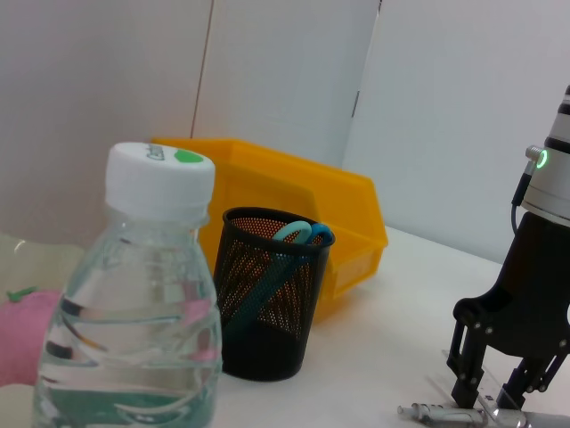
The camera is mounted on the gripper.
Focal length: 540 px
the bottle cap at (161, 183) est. width (centimetres) = 3
camera depth of the bottle cap at (161, 183) (centimetres) = 15
camera-nearest of the pen holder at (268, 280) and the yellow bin at (256, 176) = pen holder
